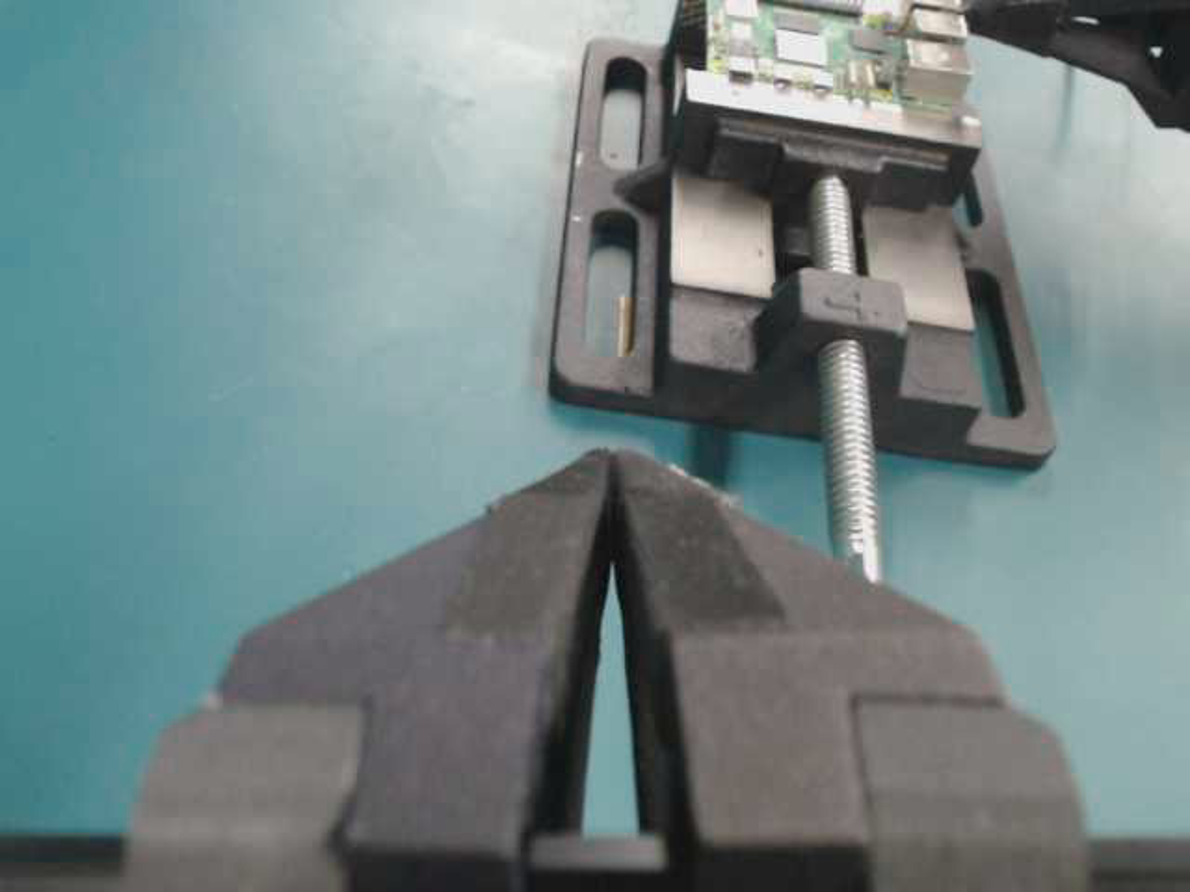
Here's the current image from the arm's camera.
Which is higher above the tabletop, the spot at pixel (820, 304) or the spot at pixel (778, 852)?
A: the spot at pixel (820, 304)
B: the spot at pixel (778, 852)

B

